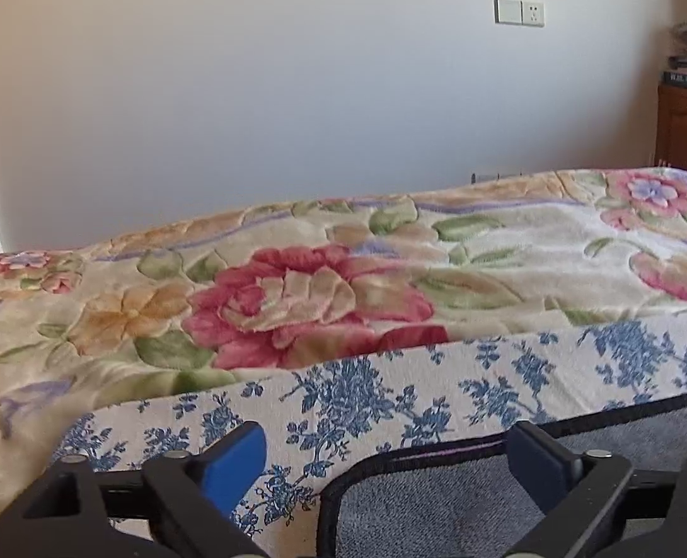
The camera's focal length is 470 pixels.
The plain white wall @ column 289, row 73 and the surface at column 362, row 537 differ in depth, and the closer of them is the surface at column 362, row 537.
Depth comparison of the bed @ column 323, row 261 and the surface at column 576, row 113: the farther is the surface at column 576, row 113.
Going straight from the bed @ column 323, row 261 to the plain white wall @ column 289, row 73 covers 93.0 centimetres.
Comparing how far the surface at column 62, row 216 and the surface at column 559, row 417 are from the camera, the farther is the surface at column 62, row 216.
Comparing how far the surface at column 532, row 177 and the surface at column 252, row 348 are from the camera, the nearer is the surface at column 252, row 348.
